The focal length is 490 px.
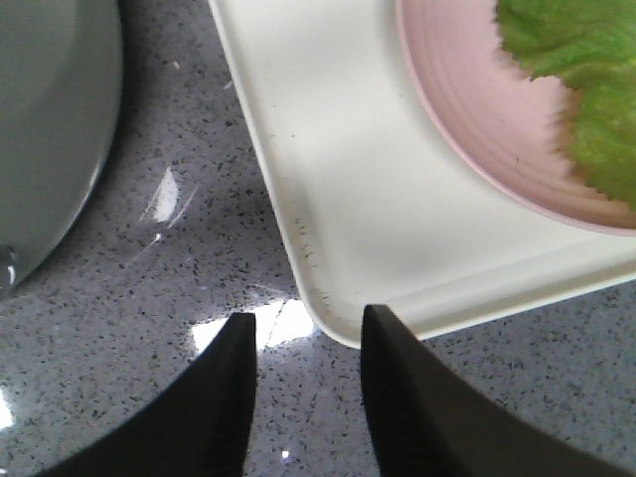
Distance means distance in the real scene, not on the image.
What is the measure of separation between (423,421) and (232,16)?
20.4cm

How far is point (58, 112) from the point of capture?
208 millimetres

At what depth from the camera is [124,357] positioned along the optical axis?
0.244 metres

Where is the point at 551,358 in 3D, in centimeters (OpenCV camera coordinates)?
(11.4, 6.5, 22.7)

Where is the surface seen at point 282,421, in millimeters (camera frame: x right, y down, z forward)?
(-10, 99, 239)

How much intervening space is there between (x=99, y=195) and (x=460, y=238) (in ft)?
0.569

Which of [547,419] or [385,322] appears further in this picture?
[547,419]

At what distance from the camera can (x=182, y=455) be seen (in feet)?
0.204

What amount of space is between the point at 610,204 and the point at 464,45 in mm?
95

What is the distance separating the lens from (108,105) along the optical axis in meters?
0.201

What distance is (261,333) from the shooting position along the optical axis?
238mm

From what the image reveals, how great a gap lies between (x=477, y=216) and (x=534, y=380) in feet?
0.266

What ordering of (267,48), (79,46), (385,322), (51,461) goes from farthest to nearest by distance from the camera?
(51,461), (267,48), (79,46), (385,322)

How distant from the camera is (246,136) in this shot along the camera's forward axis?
0.777 ft

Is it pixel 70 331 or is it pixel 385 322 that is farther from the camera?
pixel 70 331

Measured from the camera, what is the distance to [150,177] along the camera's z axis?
0.241 meters

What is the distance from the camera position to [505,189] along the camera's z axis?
21.0cm

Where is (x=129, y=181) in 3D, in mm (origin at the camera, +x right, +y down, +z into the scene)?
(-85, -18, 242)

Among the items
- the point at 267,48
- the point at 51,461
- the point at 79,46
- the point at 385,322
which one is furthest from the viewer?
the point at 51,461

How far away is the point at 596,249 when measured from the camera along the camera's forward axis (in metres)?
0.219

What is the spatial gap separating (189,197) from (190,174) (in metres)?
0.011

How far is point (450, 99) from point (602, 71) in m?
0.060
